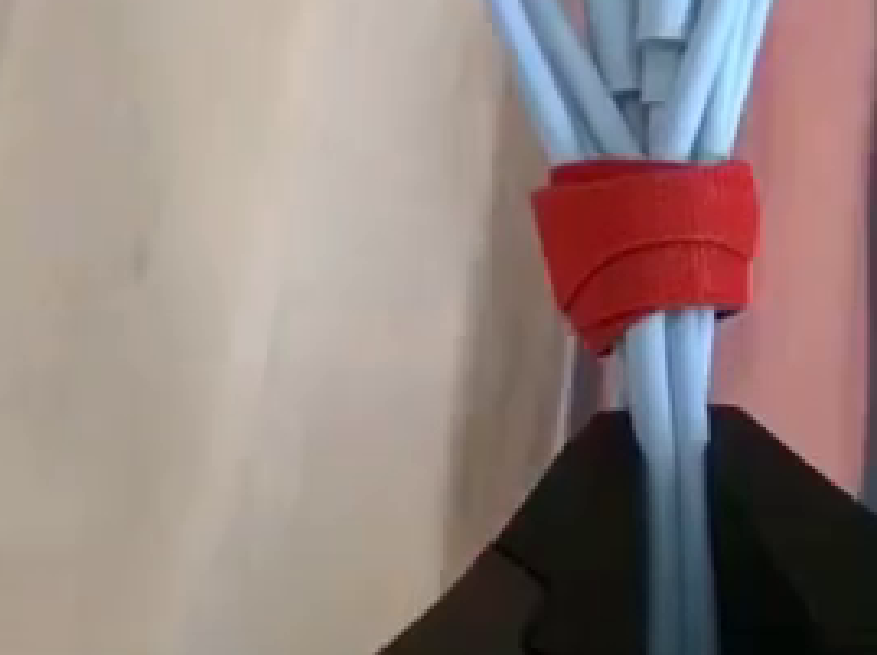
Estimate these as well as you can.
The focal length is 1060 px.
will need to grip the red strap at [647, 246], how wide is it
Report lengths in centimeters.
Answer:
1.5 centimeters.
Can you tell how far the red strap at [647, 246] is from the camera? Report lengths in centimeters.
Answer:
9.6 centimeters.
